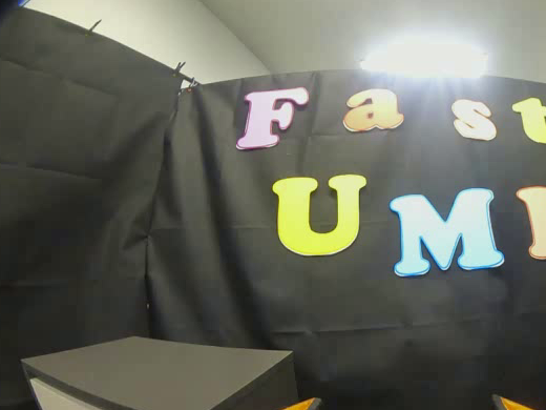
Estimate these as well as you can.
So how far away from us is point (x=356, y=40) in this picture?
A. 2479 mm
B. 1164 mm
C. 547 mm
A
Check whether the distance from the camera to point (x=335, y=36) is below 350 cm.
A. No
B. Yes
B
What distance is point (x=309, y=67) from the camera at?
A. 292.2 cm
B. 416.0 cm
A
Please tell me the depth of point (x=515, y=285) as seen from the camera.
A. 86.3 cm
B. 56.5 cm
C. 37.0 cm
A
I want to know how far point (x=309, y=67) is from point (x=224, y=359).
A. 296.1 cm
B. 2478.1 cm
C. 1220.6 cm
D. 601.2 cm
A
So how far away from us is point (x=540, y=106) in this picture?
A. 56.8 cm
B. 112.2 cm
B
